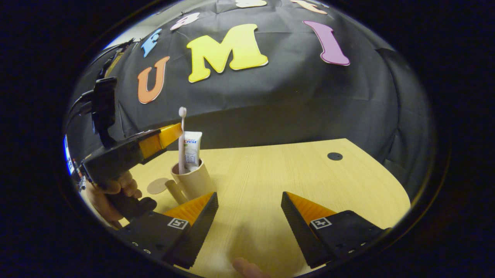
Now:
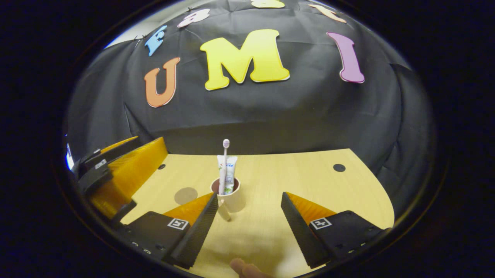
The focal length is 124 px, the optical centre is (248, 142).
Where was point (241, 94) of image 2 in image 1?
[221, 82]
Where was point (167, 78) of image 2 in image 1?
[157, 75]
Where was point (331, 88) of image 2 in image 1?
[314, 70]
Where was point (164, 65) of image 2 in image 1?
[156, 64]
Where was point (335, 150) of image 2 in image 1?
[329, 140]
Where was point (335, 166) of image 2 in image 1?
[329, 154]
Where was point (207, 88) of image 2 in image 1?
[190, 80]
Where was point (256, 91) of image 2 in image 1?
[235, 79]
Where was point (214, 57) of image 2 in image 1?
[198, 52]
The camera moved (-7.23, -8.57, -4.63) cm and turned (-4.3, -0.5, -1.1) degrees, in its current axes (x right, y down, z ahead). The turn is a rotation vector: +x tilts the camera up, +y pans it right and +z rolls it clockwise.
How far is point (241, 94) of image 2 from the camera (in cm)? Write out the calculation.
Match in image 1: (221, 82)
Lens distortion: too large to triangulate
Estimated depth: about 46.1 cm
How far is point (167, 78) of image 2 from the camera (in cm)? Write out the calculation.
Match in image 1: (157, 75)
Lens distortion: too large to triangulate
Estimated depth: about 47.4 cm
